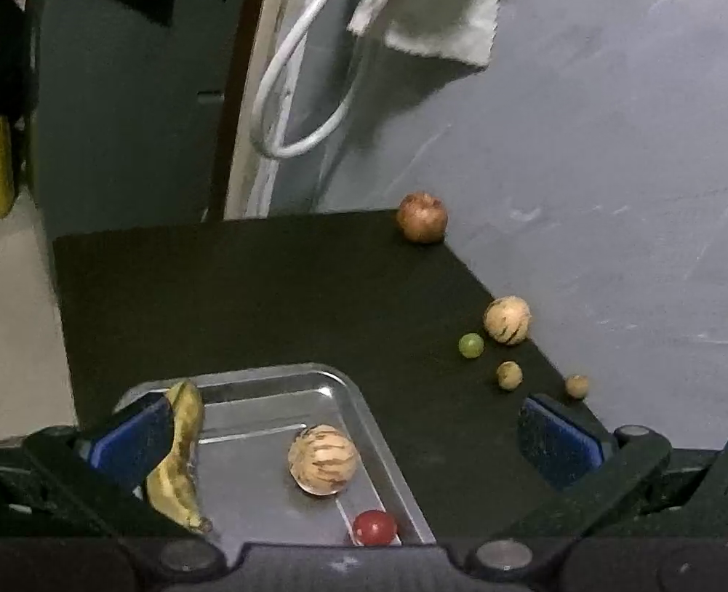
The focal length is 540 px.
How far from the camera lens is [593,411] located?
549 millimetres

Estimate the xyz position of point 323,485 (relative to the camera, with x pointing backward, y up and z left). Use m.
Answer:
(-0.370, -0.136, 0.028)

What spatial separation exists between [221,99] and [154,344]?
888mm

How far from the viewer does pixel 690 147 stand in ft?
1.34

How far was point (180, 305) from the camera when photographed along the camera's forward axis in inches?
19.47

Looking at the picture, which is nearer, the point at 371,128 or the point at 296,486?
the point at 296,486

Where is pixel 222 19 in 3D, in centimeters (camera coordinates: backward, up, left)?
(-103.8, 60.2, 30.8)

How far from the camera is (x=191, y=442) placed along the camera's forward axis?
1.226 feet

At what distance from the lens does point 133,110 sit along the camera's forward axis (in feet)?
3.50

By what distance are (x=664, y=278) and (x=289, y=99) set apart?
0.63m

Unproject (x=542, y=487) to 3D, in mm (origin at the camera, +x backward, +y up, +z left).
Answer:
(-453, -176, -164)

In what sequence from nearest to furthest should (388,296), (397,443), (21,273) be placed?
(397,443) → (388,296) → (21,273)

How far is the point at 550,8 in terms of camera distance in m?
0.50

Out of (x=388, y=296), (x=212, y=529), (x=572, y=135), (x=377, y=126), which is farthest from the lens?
(x=377, y=126)

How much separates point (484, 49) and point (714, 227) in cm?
33.9

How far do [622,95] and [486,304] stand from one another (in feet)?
0.95

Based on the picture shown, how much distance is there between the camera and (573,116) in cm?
51.3

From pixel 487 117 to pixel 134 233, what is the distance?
1.414ft

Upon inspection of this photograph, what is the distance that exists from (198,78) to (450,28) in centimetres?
72.5

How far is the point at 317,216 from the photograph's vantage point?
669mm

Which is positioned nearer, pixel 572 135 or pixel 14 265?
pixel 572 135

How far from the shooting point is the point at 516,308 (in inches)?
22.35
